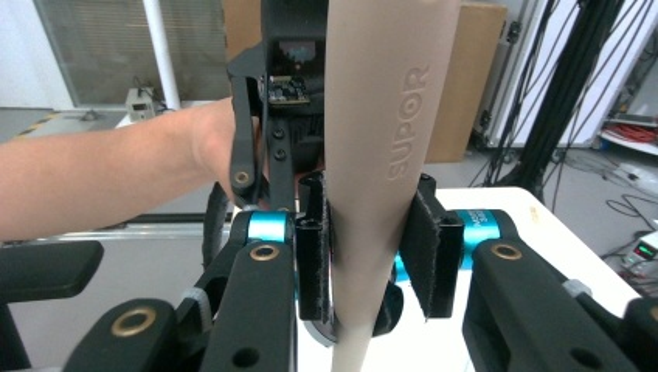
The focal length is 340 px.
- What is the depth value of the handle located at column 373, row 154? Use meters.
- Roughly 0.073 m.
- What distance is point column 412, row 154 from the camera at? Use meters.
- Roughly 0.076 m.
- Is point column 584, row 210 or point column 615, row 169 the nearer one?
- Point column 584, row 210.
